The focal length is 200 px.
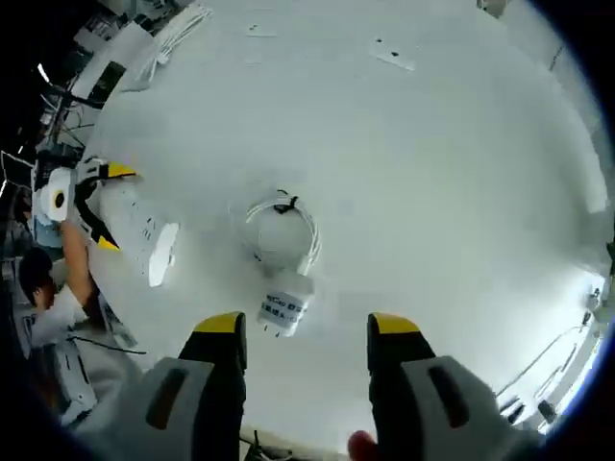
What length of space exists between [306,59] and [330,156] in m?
0.13

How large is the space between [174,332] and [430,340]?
11.98 inches

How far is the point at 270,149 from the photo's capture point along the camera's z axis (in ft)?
0.57

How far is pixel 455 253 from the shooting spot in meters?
0.15

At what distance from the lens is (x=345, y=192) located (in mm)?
165

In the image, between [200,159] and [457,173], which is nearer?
[457,173]

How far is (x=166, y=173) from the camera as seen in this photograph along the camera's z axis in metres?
0.19

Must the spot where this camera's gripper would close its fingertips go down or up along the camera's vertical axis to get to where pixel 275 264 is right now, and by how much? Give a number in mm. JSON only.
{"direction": "up", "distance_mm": 25}

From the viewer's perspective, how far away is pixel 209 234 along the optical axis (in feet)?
0.60

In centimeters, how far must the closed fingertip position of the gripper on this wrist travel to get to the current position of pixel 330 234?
6.5

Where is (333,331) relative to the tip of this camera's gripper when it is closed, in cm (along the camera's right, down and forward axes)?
(1.4, 3.9, 4.2)

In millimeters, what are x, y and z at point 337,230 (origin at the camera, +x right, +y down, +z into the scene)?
(26, 1, 166)

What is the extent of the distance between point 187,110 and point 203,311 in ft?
0.79

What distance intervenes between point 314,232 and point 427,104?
0.17m

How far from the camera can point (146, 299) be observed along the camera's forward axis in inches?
8.05

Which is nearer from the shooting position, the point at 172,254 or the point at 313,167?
the point at 313,167

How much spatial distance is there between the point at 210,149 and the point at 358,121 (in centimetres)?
14.9

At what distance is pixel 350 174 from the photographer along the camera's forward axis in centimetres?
16.4

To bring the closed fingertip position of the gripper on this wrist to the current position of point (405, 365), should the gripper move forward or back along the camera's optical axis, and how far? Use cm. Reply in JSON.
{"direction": "back", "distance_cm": 7.2}

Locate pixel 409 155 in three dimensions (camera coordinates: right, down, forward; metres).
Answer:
(0.092, -0.066, 0.155)

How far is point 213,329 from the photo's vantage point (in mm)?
81

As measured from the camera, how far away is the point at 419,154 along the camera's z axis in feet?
0.51

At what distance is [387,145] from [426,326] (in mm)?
175

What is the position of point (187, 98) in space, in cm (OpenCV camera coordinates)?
(-15.4, -17.1, 19.1)
